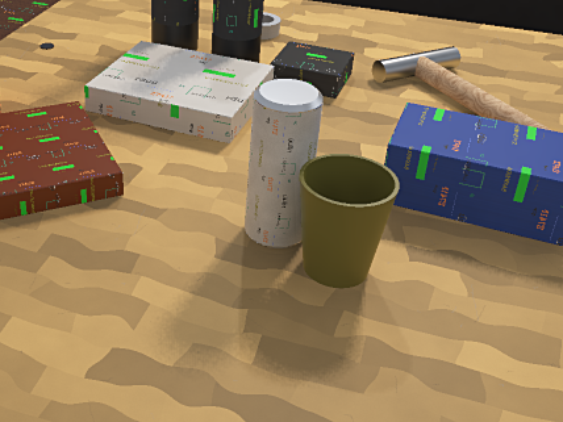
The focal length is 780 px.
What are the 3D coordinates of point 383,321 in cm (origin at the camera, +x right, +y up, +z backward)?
(7.4, -8.1, -59.8)

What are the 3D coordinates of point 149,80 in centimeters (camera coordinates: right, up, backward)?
(-14.2, 14.1, -83.1)

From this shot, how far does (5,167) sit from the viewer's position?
67.7cm

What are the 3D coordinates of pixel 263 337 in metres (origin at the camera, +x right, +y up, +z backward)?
(-0.013, -0.090, -0.571)

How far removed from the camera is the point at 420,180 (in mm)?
704

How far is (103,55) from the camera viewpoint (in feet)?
3.115

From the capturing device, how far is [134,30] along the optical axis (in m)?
1.022

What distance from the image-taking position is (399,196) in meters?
0.719

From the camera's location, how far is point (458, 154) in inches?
27.14

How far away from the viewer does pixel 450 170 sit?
0.690 m

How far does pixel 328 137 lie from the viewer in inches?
32.33

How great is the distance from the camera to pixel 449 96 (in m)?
0.912
